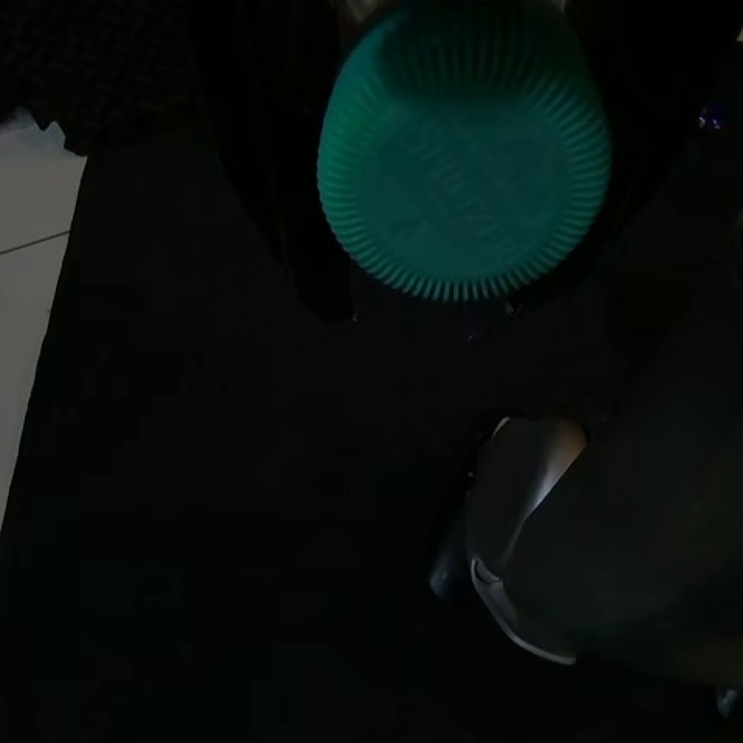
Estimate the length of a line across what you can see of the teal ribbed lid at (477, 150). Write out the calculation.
Actual span ≈ 3.1 cm
Opposite edges: (321, 150), (609, 150)
Span in the image = 609 − 321 = 288 px
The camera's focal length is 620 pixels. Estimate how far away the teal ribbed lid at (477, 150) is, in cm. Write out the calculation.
Depth = focal length × actual span ÷ span in the image = 620 × 3.1 ÷ 288 = 6.7 cm
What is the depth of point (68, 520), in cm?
58.7
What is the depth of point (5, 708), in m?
0.529
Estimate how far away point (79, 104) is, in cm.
71.9
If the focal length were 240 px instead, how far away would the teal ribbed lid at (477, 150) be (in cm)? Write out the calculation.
Depth = focal length × actual span ÷ span in the image = 240 × 3.1 ÷ 288 = 2.6 cm
